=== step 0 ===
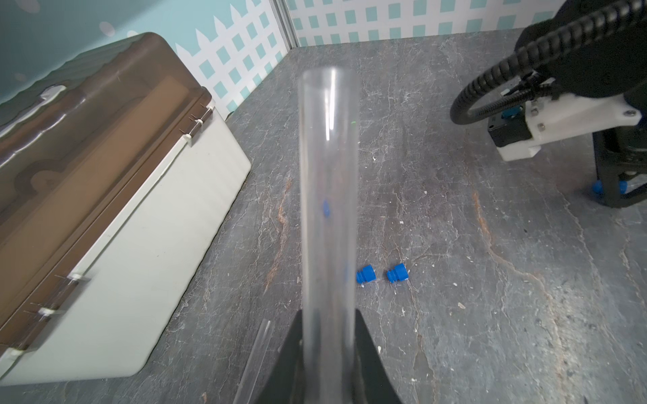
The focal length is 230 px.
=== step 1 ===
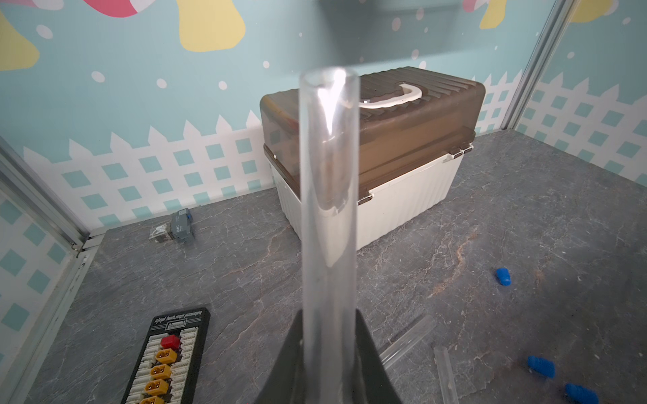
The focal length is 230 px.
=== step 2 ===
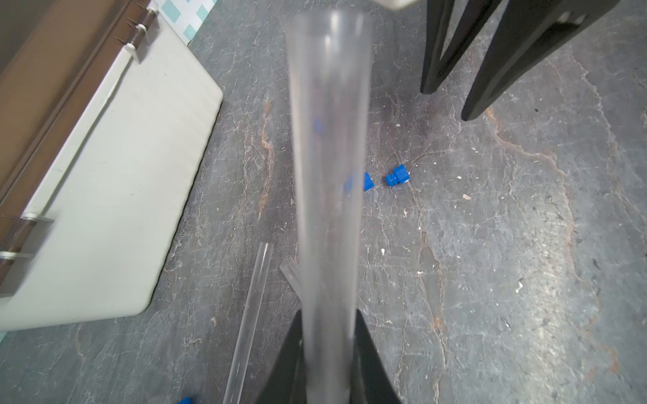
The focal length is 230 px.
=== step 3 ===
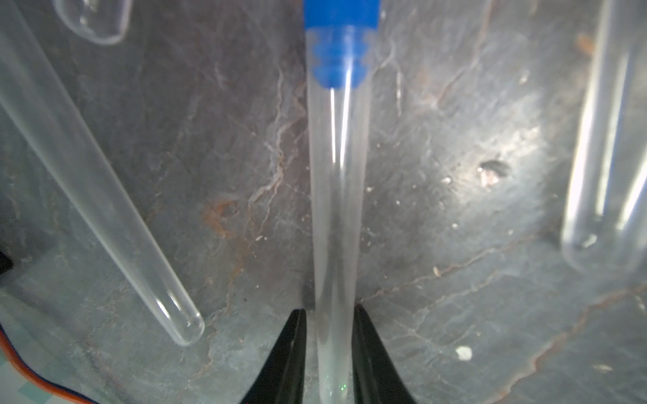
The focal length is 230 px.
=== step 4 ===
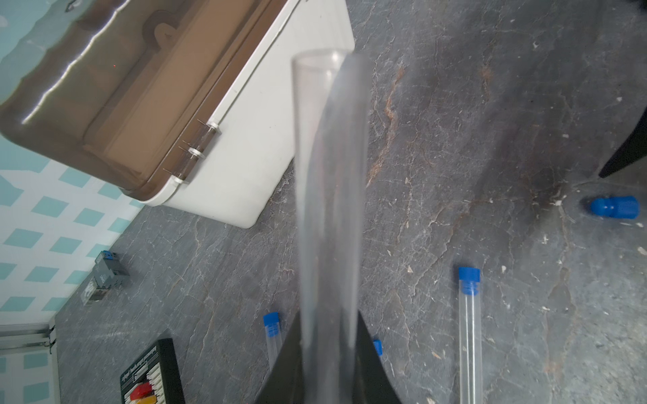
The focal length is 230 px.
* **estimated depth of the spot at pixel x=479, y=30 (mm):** 289
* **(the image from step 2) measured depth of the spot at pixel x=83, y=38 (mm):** 210
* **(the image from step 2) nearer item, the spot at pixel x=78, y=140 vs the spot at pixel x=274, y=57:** spot at pixel x=78, y=140
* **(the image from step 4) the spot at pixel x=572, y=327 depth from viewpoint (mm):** 166
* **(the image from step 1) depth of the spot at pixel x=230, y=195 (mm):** 551
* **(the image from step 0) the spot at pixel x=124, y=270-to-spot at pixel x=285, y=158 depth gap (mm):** 187
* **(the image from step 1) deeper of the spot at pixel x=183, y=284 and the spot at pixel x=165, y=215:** spot at pixel x=165, y=215
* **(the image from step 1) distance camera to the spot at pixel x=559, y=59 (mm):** 637
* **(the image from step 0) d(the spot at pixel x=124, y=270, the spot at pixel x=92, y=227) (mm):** 49
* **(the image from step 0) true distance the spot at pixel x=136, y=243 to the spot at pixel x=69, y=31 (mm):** 366
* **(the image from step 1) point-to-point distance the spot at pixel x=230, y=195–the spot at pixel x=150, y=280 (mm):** 234
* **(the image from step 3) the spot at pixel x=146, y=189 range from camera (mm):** 88
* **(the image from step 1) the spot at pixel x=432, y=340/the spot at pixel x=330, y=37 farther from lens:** spot at pixel x=330, y=37
